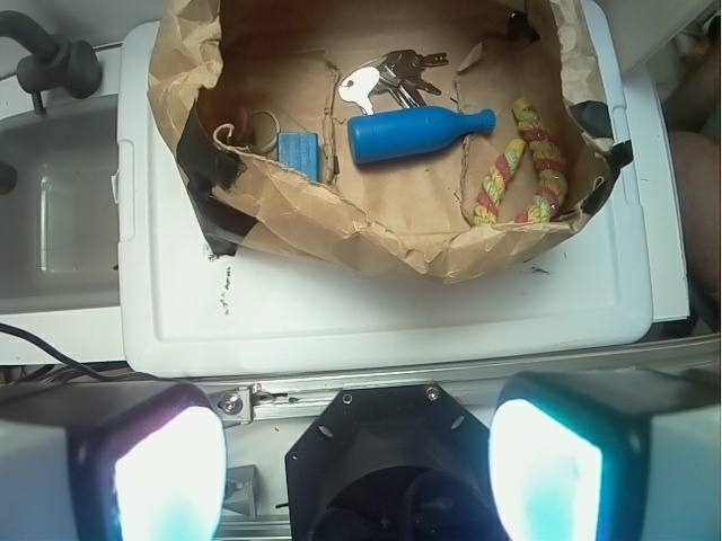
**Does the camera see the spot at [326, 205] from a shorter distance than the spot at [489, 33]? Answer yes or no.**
yes

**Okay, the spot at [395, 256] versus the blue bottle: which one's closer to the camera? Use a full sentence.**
Comparing the spot at [395, 256] and the blue bottle, the smaller distance from the camera belongs to the spot at [395, 256].

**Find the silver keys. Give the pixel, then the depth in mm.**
[384, 78], 284 millimetres

